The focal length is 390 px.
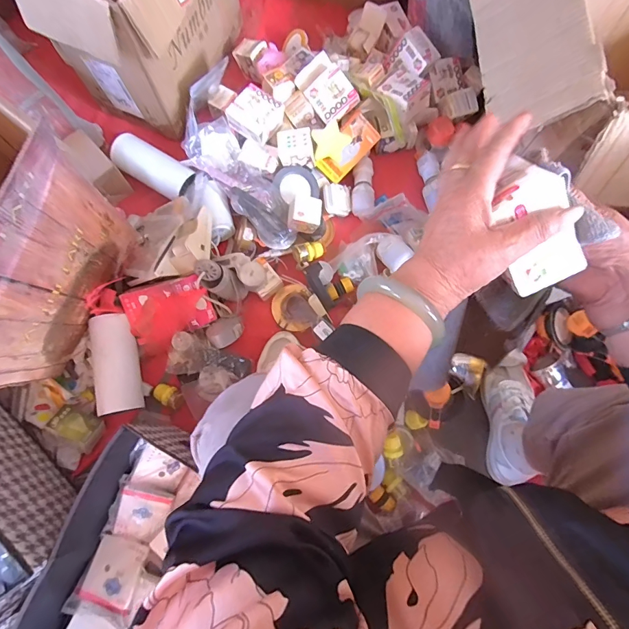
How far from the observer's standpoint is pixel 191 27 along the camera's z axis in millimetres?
773

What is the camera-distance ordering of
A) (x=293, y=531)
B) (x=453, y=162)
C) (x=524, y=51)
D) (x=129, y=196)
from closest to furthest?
1. (x=293, y=531)
2. (x=453, y=162)
3. (x=524, y=51)
4. (x=129, y=196)

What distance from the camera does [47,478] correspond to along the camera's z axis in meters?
0.65

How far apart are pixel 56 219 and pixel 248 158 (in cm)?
42.7

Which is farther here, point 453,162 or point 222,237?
point 222,237

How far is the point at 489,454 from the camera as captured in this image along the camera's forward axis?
75.9 centimetres

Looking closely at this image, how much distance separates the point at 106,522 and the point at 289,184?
709 millimetres

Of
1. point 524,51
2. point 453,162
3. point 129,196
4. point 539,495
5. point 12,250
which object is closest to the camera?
point 539,495

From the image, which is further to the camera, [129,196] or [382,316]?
[129,196]

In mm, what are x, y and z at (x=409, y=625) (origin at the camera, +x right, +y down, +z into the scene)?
(46, 149, 189)

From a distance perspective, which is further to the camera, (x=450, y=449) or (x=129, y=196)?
(x=129, y=196)

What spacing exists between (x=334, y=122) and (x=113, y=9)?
39.2 cm

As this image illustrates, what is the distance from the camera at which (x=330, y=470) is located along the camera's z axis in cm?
24.3

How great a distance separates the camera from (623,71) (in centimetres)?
95.1

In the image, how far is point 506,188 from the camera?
0.29 meters

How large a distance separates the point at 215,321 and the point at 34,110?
517 mm

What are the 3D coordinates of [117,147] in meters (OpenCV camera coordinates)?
(-0.404, -0.342, 0.810)

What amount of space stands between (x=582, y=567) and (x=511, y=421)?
1.806 feet

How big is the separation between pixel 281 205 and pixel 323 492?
648 millimetres

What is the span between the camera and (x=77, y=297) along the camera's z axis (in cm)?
61.0

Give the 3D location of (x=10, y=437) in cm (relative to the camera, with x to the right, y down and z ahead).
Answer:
(-50.9, 20.7, 66.0)

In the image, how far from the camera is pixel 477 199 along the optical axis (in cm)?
27.7

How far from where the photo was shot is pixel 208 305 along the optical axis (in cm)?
77.2
